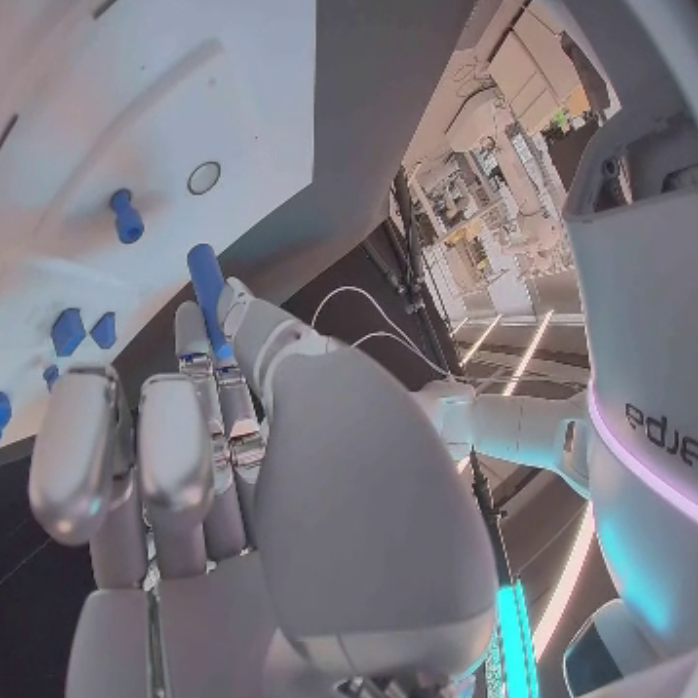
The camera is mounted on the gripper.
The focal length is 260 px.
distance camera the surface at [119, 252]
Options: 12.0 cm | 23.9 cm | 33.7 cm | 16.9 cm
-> 12.0 cm
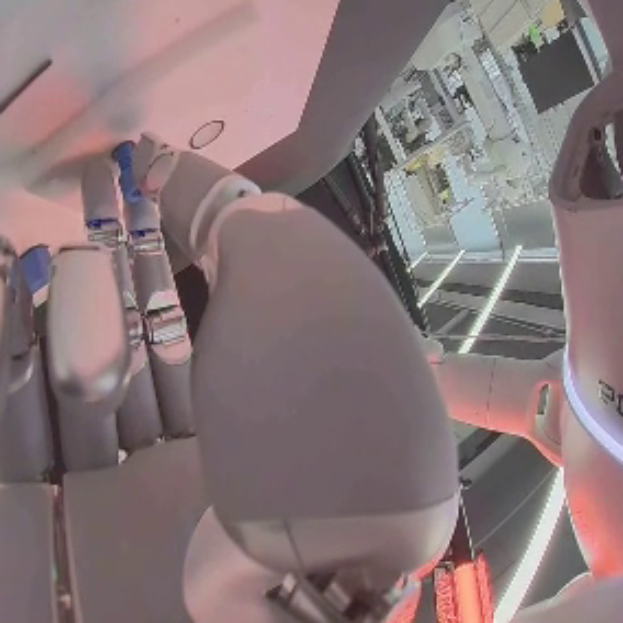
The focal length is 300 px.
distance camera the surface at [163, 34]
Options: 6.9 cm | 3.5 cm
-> 6.9 cm
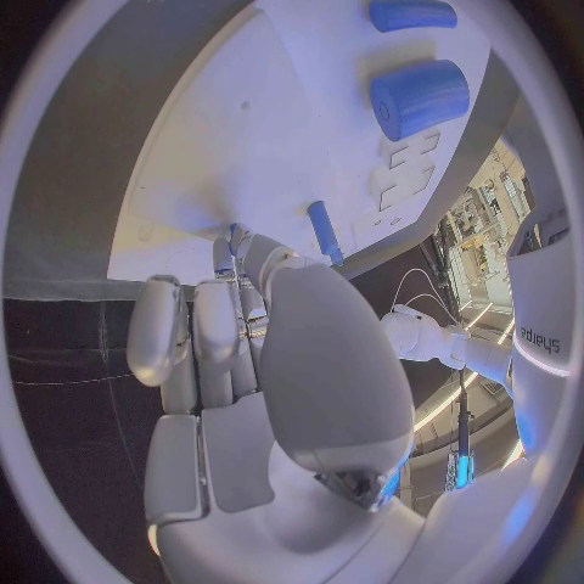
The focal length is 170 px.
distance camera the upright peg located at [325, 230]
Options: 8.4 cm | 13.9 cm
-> 13.9 cm
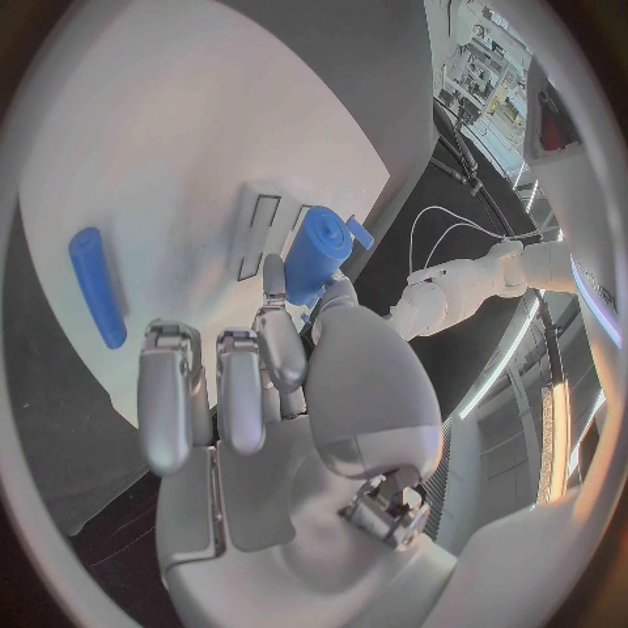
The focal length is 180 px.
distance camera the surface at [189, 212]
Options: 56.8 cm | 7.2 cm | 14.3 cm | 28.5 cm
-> 7.2 cm
